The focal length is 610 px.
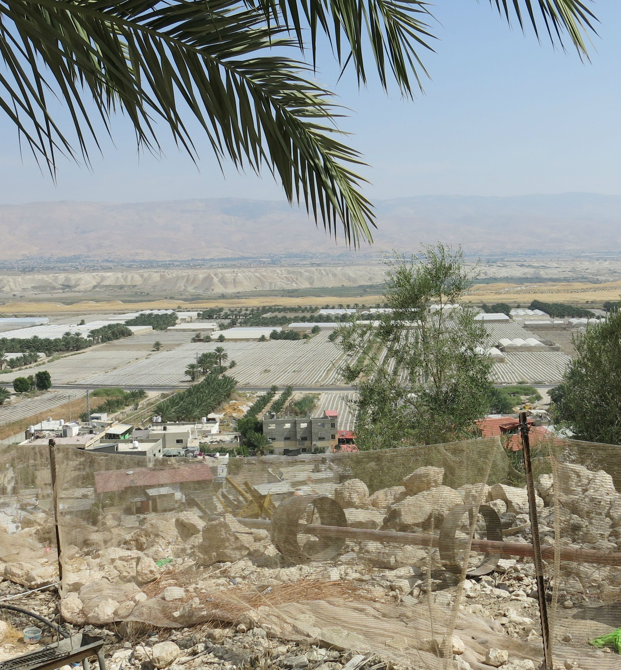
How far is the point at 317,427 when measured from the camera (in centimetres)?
3388

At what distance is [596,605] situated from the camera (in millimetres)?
2367

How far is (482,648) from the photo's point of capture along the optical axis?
2.55m

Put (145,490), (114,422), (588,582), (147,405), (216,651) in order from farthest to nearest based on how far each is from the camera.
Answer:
1. (147,405)
2. (114,422)
3. (145,490)
4. (216,651)
5. (588,582)

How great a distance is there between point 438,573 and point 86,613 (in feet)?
6.20

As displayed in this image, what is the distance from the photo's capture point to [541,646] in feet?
8.05

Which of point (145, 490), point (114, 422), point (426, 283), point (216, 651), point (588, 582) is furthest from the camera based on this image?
point (114, 422)

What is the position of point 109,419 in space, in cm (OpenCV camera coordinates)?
(-1454, 612, 4441)

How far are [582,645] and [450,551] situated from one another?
0.58m

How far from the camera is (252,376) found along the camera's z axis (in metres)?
61.3

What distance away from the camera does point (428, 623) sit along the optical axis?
252 centimetres

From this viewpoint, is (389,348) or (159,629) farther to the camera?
(389,348)

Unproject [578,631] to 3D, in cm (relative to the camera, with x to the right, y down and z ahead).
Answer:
(102, 112, 233)

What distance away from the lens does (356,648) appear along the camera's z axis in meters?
2.58

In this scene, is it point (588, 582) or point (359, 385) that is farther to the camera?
point (359, 385)

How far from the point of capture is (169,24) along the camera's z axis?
1491 mm

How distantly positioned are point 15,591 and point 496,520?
2.88 meters

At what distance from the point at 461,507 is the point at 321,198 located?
145 cm

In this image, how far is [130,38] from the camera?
146cm

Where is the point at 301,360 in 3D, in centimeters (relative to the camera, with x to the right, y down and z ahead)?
(-105, 288, 7000)

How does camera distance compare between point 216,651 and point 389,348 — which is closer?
point 216,651

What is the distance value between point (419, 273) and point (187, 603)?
7868 millimetres

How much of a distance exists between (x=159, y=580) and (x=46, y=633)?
0.65 meters
